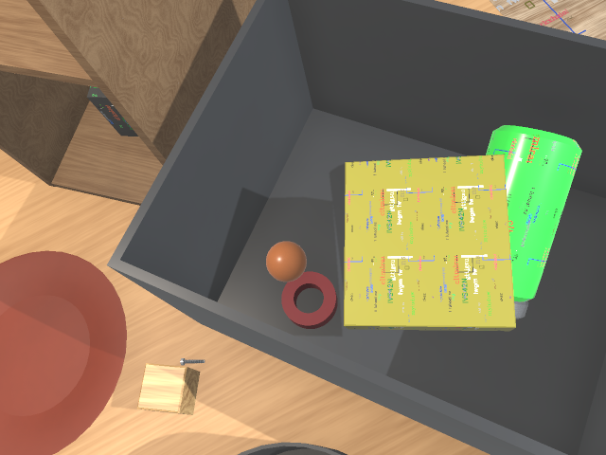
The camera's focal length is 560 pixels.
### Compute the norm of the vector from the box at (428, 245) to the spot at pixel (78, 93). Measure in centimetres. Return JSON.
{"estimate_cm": 51.5}

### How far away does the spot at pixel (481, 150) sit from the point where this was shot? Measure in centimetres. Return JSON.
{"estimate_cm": 61.3}

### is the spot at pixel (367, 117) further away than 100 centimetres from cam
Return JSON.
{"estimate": false}

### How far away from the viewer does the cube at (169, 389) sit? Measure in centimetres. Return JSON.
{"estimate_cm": 54.9}

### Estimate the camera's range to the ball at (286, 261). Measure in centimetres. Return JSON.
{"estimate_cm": 56.3}

